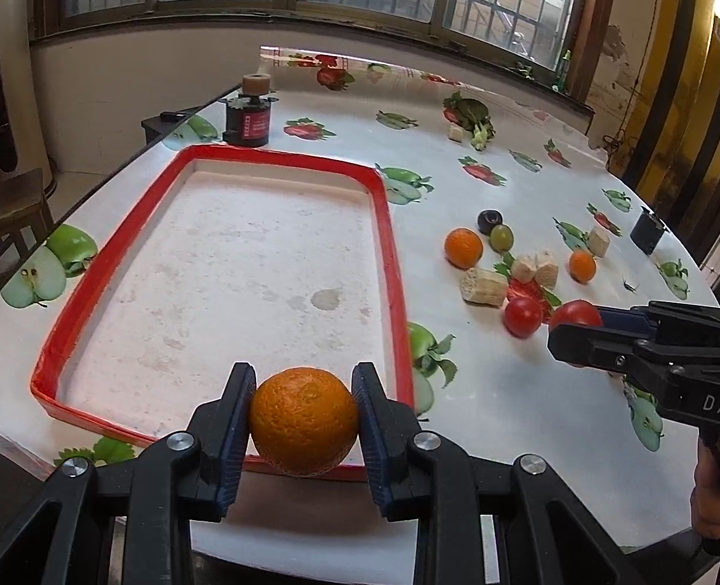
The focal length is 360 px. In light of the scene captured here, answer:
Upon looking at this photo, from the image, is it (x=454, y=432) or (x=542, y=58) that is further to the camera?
(x=542, y=58)

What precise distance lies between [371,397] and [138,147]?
1.892m

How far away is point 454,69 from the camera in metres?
1.213

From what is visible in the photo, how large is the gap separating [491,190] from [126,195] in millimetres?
445

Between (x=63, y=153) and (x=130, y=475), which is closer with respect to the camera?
(x=130, y=475)

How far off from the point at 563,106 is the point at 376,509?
1.680 meters

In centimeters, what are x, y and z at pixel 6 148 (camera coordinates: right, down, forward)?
(-162.5, -68.3, 96.0)

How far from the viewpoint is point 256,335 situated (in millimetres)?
220

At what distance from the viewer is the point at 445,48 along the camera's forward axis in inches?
44.66

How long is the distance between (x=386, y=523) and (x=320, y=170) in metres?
0.321

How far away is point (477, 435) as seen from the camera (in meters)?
0.207

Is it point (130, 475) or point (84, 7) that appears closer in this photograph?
point (130, 475)

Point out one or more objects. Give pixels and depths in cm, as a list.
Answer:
- red tray (393, 259): 26.4 cm
- leafy vegetable (475, 121): 62.1 cm
- red-black spool (250, 121): 38.4 cm

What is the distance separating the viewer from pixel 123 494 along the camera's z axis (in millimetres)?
57

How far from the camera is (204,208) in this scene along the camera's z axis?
11.74 inches

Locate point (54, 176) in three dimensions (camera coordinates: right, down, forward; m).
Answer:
(-1.681, -0.654, 1.394)

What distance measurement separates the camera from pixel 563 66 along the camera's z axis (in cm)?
116.0

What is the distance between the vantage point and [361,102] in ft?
2.079
